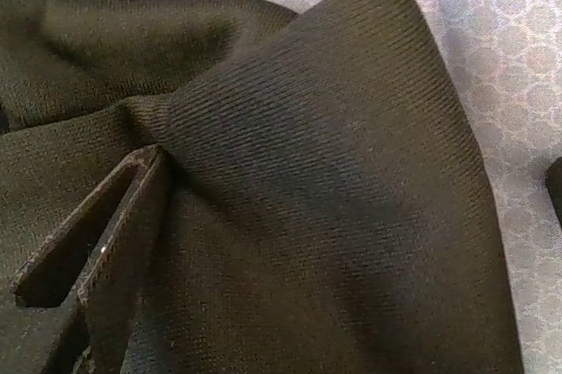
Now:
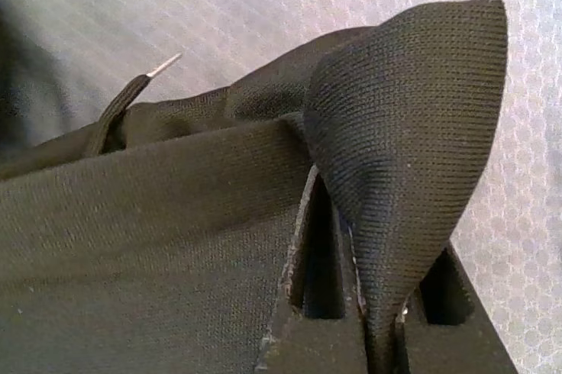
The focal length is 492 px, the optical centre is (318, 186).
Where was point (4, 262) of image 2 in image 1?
out of view
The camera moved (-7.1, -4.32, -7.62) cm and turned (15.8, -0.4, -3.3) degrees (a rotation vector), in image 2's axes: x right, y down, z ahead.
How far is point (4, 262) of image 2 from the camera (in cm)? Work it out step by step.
In image 1: out of view, so can't triangulate
Depth by eye ≈ 13.3 cm
